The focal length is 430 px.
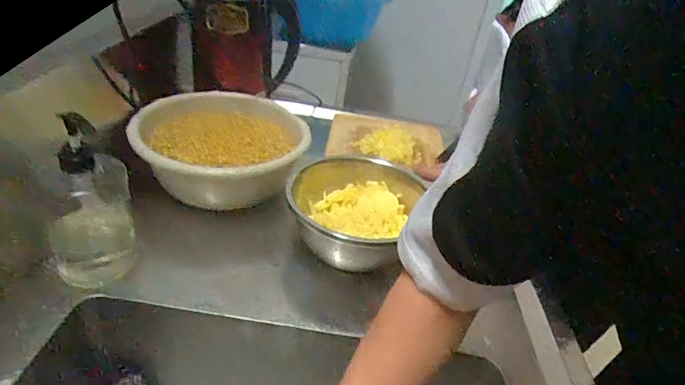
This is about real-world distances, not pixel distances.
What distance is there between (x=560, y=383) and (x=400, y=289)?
22.4 cm

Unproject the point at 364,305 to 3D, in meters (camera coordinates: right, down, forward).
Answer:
(0.028, 0.145, 0.553)

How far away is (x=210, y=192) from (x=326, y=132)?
50.8 cm

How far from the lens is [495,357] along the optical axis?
510mm

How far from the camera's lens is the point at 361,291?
1.891 ft

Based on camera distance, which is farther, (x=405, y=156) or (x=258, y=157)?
(x=405, y=156)

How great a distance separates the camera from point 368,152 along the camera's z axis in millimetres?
873

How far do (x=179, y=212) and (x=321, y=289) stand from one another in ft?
0.81

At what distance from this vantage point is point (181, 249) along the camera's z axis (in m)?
0.61

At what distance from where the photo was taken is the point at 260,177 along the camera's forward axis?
620 millimetres

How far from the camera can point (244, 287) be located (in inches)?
22.47

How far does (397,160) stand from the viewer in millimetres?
853

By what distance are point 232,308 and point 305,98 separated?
0.59 meters

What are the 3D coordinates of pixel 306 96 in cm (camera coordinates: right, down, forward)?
(-8.3, -22.3, 101.0)

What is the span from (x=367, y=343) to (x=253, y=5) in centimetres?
62.3

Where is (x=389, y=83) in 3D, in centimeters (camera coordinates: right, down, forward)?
(16.3, -37.8, 150.8)

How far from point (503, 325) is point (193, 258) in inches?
16.14

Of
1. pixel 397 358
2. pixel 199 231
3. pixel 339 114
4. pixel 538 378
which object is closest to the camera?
pixel 397 358

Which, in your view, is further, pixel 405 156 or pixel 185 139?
pixel 405 156

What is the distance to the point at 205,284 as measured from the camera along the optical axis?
0.56 meters

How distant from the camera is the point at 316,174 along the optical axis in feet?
2.22

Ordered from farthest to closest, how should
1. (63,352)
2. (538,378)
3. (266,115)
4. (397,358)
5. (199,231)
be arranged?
(266,115) > (199,231) > (63,352) > (538,378) > (397,358)

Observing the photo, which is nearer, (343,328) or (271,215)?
(343,328)
